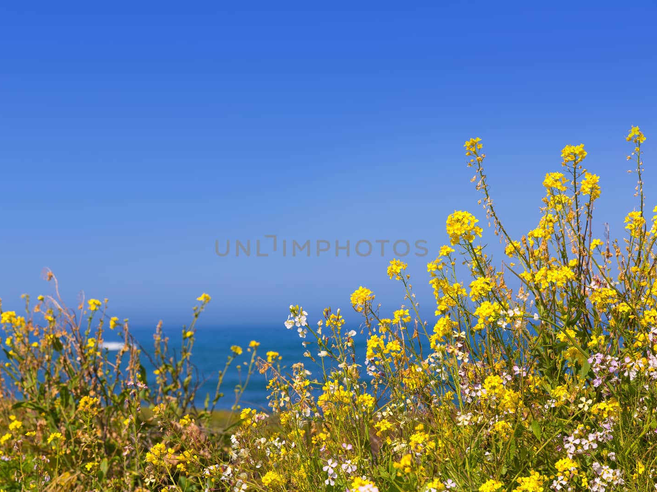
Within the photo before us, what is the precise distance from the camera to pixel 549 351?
302 centimetres

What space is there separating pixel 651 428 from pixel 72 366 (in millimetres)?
4072

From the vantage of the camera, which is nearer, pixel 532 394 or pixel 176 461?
pixel 532 394

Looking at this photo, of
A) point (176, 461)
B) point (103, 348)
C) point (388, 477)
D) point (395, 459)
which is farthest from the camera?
point (103, 348)

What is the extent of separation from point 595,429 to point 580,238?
1.11 meters

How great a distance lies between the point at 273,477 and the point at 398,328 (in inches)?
41.1

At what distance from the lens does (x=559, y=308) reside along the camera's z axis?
3187 millimetres

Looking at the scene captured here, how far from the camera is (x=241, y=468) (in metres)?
2.89

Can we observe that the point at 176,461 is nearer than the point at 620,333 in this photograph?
No

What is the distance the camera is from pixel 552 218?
130 inches

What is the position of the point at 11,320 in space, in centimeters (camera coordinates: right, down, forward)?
(-265, 62, 455)

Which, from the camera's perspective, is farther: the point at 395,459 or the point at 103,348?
the point at 103,348

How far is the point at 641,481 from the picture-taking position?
2.34 metres

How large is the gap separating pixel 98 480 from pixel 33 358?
1403mm

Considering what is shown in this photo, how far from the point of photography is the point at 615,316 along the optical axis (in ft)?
9.83

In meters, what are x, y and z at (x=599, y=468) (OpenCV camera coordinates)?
(1.17, 0.97, 2.39)

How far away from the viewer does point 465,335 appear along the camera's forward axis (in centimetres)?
288

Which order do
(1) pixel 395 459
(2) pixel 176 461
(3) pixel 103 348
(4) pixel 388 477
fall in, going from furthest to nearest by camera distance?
(3) pixel 103 348
(2) pixel 176 461
(1) pixel 395 459
(4) pixel 388 477

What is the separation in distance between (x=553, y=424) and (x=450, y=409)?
473mm

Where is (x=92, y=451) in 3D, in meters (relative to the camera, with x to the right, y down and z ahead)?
(-1.68, 1.46, 3.88)

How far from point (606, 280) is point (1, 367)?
16.2 feet

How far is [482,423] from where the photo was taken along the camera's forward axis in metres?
2.53

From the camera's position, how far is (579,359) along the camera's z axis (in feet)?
9.31
